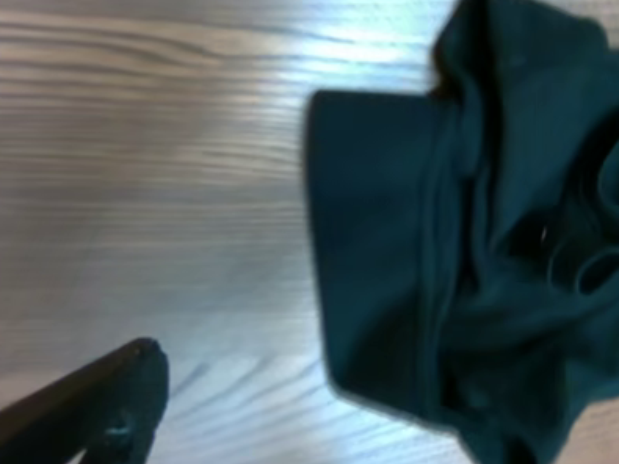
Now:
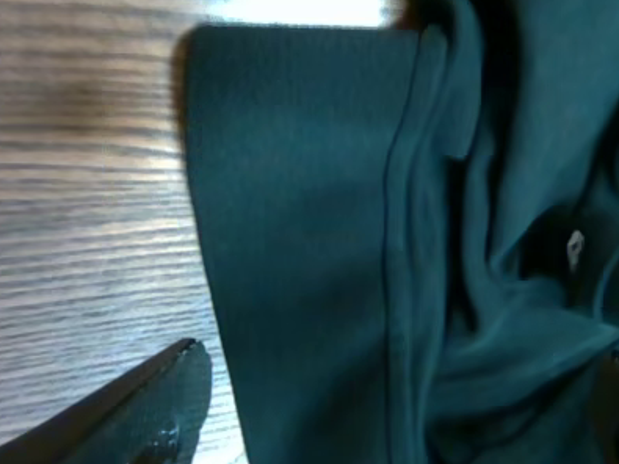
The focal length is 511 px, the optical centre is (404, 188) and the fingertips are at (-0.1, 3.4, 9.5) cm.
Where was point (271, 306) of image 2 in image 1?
[345, 261]
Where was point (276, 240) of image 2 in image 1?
[351, 220]
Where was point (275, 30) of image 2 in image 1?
[359, 94]
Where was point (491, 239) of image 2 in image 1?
[489, 229]
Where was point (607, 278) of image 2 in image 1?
[555, 255]
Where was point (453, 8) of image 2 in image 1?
[463, 86]
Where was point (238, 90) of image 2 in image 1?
[337, 128]
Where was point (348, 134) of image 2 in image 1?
[398, 158]
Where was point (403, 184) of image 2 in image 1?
[432, 190]
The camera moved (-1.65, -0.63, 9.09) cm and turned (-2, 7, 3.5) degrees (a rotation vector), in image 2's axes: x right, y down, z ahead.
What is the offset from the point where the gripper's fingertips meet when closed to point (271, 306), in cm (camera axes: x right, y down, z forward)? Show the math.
Match in image 1: (345, 261)
Lens distortion: small
With the camera's turn undone = (345, 261) rotated by (2, -7, -3.5) degrees = (285, 250)
Disparity in y = 250 - 306 = -56 px
Pixels from centre = 250 - 188 = 62 px
Depth = (focal length * move down - pixels from centre * move ahead) / disparity = (511 * (-0.63) - 62 * 9.09) / (-56) = (-321.93 - 563.58) / (-56) = -885.51 / (-56) = 15.8 cm
Right of the camera = (x - centre x) * depth / focal length = (271 - 404) * 15.8 / 511 = -4.1 cm
Down from the camera = (y - centre y) * depth / focal length = (306 - 188) * 15.8 / 511 = 3.6 cm
From the fingertips = (right, down, depth) - fingertips = (-4.1, 3.6, 15.8) - (-0.1, 3.4, 9.5) = (-4.0, 0.2, 6.3) cm
Between the fingers? no
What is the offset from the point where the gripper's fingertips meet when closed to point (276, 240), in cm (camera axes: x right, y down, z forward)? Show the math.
Match in image 1: (351, 220)
Lens distortion: small
With the camera's turn undone = (351, 220) rotated by (2, -7, -3.5) degrees = (289, 208)
Disparity in y = 208 - 240 = -32 px
Pixels from centre = 208 - 188 = 20 px
Depth = (focal length * move down - pixels from centre * move ahead) / disparity = (511 * (-0.63) - 20 * 9.09) / (-32) = (-321.93 - 181.8) / (-32) = -503.73 / (-32) = 15.7 cm
Right of the camera = (x - centre x) * depth / focal length = (276 - 404) * 15.7 / 511 = -3.9 cm
Down from the camera = (y - centre y) * depth / focal length = (240 - 188) * 15.7 / 511 = 1.6 cm
From the fingertips = (right, down, depth) - fingertips = (-3.9, 1.6, 15.7) - (-0.1, 3.4, 9.5) = (-3.8, -1.8, 6.2) cm
Between the fingers? no
